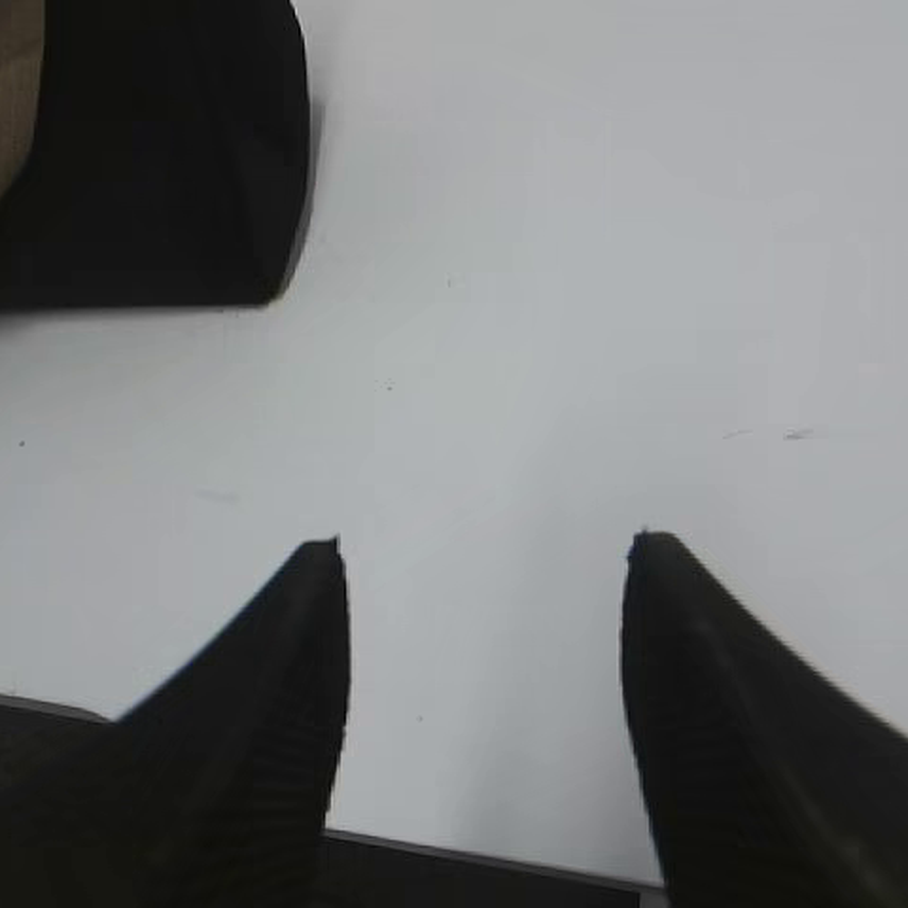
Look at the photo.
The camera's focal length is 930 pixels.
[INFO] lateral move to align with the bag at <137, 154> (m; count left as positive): 0.130
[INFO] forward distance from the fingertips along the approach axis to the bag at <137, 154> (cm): 27.2
